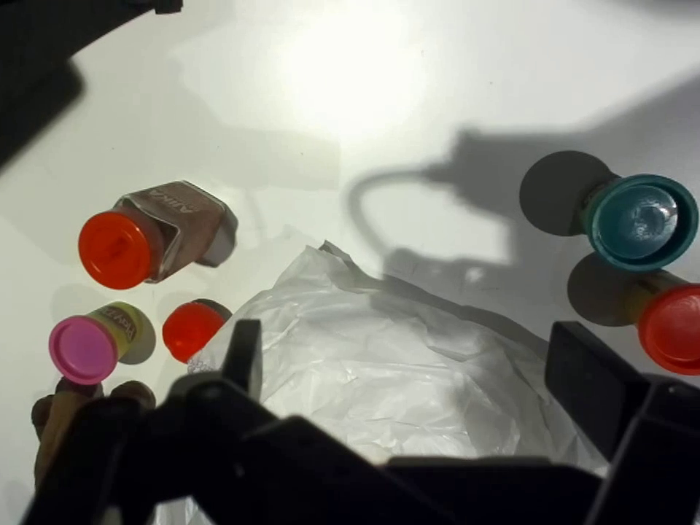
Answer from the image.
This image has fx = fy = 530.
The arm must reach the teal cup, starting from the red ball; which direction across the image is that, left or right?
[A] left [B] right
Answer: B
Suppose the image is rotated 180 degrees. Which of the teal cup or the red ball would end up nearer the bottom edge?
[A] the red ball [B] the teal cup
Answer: B
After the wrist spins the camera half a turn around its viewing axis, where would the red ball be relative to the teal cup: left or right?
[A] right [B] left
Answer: A
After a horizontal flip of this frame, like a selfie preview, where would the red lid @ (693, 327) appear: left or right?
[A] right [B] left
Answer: B
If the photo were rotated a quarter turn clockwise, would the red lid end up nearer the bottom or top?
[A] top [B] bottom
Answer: B
